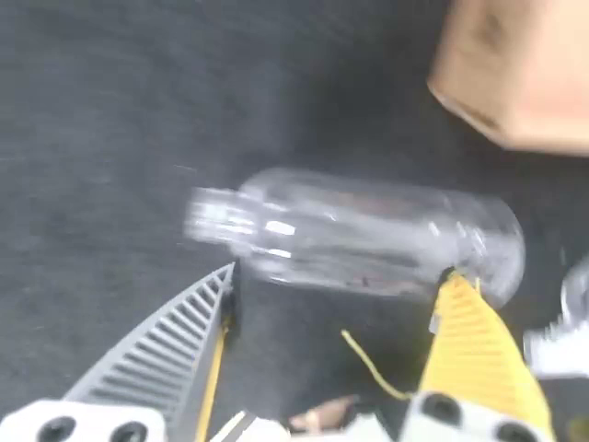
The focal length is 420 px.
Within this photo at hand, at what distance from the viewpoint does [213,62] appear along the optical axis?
14.6cm

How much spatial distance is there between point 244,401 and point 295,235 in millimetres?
104

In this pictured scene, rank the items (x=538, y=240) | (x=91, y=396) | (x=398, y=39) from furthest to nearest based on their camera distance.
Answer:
(x=538, y=240)
(x=398, y=39)
(x=91, y=396)

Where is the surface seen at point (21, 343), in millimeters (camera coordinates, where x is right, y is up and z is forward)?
(-126, -62, 202)

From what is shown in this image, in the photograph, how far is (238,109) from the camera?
0.154 metres

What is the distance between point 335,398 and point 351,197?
0.117m

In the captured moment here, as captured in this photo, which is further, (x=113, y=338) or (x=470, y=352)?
(x=113, y=338)

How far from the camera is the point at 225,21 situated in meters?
0.141

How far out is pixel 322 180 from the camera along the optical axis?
0.167 meters

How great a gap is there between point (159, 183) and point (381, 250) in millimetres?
95

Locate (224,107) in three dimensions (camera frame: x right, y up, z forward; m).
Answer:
(-0.022, 0.039, 0.153)

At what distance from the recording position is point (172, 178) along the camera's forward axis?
16.6cm

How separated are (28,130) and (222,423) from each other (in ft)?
0.570

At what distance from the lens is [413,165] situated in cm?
16.5

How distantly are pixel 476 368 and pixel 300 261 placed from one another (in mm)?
101

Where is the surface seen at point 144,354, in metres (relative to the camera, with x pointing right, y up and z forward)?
(-0.030, -0.030, 0.092)

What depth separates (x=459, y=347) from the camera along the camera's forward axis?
0.097 meters

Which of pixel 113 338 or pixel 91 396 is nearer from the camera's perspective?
pixel 91 396

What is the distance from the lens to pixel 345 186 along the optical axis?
0.168m

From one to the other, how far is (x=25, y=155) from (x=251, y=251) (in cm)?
9.5

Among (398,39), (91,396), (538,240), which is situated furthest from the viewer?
(538,240)

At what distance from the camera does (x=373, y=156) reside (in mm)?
163

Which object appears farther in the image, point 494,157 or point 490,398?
point 494,157
